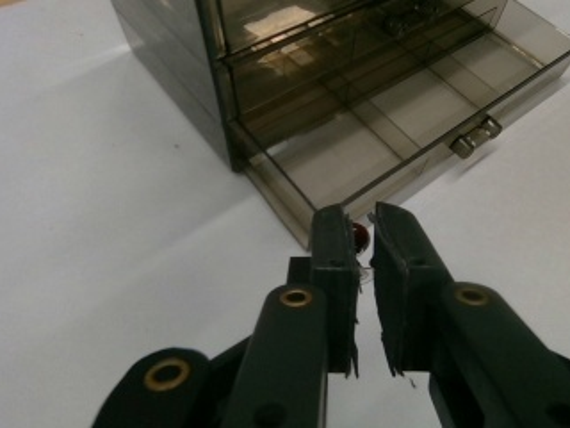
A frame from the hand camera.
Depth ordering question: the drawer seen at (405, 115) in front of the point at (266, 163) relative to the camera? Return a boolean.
false
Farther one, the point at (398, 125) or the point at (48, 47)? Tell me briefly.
Farther: the point at (48, 47)
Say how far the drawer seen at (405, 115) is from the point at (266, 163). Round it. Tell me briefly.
Around 4 inches, point to point.
